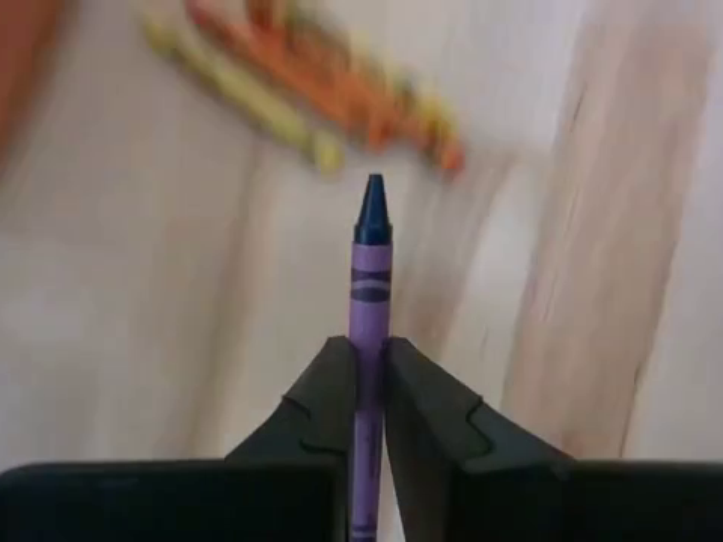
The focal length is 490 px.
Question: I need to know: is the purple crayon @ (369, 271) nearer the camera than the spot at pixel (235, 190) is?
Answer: yes

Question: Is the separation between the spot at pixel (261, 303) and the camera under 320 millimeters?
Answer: yes

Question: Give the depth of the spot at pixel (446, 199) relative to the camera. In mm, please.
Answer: 167 millimeters

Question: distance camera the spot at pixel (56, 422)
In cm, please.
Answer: 16.7 centimeters

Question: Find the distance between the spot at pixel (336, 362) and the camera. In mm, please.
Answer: 91 millimeters

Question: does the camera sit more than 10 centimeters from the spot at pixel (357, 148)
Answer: yes

